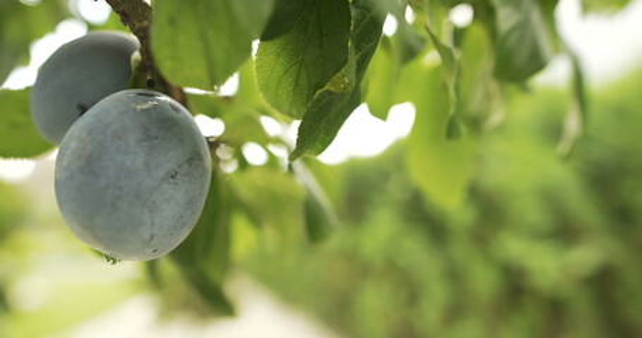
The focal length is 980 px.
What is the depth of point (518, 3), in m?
0.291
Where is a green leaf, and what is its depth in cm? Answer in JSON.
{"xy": [431, 140], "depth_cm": 38.5}
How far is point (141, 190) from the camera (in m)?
0.235
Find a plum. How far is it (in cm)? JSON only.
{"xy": [133, 175], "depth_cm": 23.4}
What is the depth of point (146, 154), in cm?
23.6
